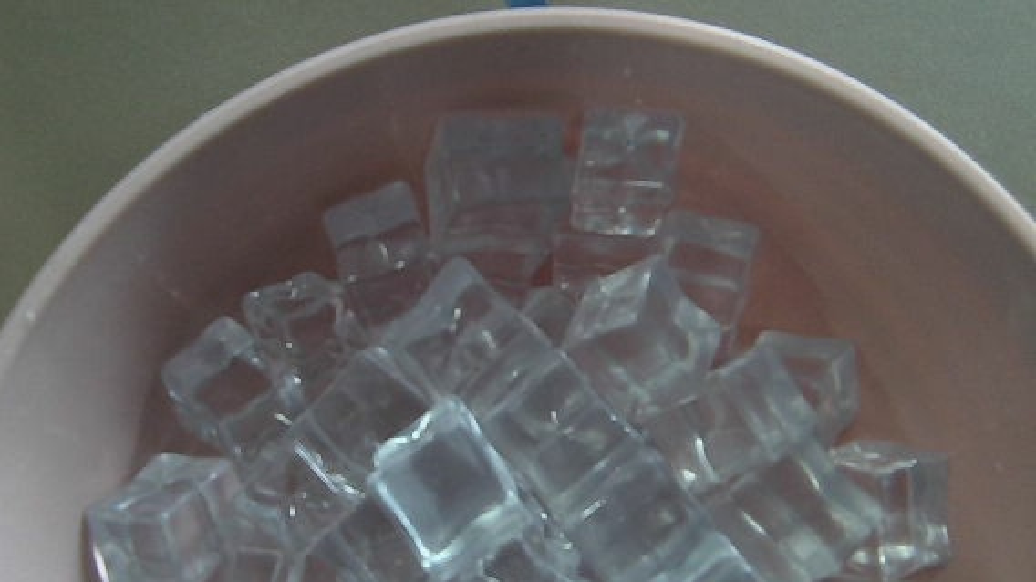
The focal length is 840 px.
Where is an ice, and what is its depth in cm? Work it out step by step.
Position in the image: (628, 154)
Endpoints: (617, 232), (635, 112)
Size in the image = √((635 − 617)² + (232 − 112)²) = 121 px
Real size ≈ 2.3 cm
Distance from the camera = focal length × real size / size in the image = 840 × 2.3 / 121 = 16.0 cm
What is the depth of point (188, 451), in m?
0.183
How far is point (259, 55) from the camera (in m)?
0.228
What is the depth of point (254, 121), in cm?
13.2
